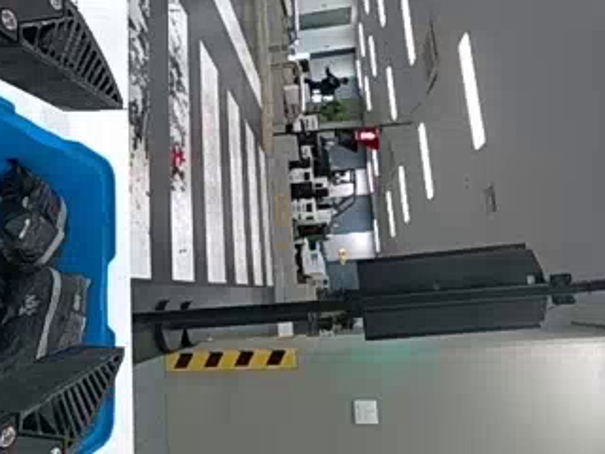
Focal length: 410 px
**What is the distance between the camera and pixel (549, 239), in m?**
Roughly 3.33 meters from the viewpoint.

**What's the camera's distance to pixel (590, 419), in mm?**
2192 millimeters or so.

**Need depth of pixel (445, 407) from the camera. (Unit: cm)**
Maybe 226 centimeters.

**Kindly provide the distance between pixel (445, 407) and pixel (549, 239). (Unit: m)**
Around 1.80 meters, point to point.

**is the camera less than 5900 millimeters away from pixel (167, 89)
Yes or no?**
yes

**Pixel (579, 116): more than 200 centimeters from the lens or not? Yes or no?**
yes

